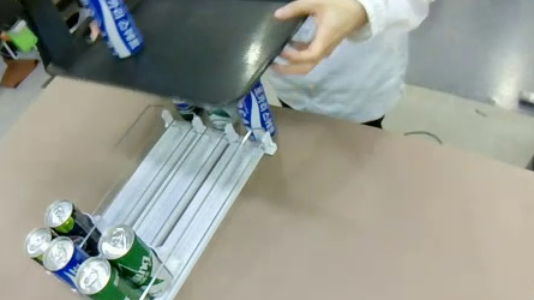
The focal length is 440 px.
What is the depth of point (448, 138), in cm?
171.0
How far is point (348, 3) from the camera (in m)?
0.496
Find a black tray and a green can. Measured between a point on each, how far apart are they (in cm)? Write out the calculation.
Black tray: at (214, 35), depth ≈ 58.5 cm
Green can: at (120, 245), depth ≈ 53.7 cm
Offset in the image plane ≈ 30.9 cm
Depth offset = 58.5 - 53.7 = 4.8 cm
Distance = √(offset in the image plane² + depth offset²) = √(30.9² + 4.8²) = 31.3 cm
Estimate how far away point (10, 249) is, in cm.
79.9
